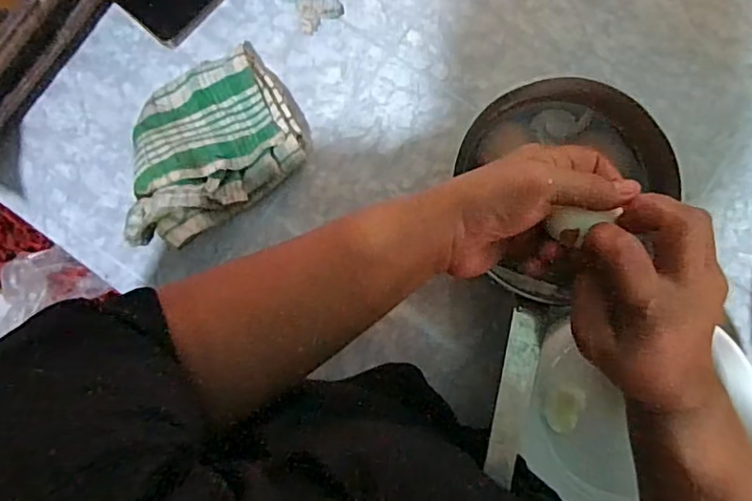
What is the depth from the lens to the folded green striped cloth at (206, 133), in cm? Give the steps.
Edges: (124, 237), (308, 126)
Actual size across the line of sight ≈ 16.5 cm
Size in the image = √((308 − 124)² + (237 − 126)²) = 215 px
Focal length ≈ 570 px
Depth = focal length × actual size / size in the image = 570 × 16.5 / 215 = 43.7 cm
